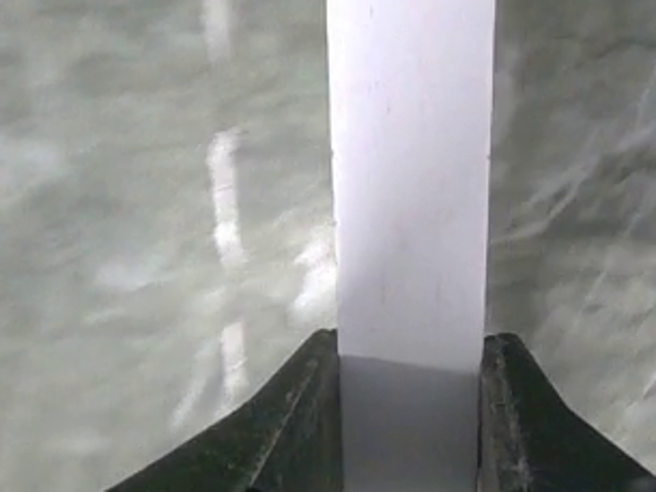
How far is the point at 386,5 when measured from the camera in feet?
0.369

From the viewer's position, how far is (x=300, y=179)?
18.2cm

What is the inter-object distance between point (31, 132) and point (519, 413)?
127 millimetres

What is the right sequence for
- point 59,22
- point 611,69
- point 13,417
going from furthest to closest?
point 13,417 → point 59,22 → point 611,69

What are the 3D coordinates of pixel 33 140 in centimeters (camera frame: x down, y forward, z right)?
(-2.1, 19.3, -5.7)

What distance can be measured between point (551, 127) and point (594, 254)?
1.04 inches

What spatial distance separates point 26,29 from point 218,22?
38 millimetres

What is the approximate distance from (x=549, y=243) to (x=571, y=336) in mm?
20

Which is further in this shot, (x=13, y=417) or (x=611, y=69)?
(x=13, y=417)

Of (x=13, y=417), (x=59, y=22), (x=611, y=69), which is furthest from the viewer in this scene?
(x=13, y=417)

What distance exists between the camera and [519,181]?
6.74 inches

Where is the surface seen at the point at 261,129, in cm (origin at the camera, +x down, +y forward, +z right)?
(-2.2, 18.0, -1.2)

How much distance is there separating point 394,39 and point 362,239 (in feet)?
0.087

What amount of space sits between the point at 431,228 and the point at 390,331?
0.016m

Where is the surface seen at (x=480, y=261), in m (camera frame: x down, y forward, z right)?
(0.002, 0.124, 0.021)

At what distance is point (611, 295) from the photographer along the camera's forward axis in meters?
0.175

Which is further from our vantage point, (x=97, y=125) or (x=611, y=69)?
(x=97, y=125)

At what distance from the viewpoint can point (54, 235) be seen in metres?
0.200

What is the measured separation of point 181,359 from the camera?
0.205m

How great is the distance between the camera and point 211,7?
0.567 ft

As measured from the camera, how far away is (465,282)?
4.95 inches

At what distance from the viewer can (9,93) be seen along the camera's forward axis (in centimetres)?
19.0
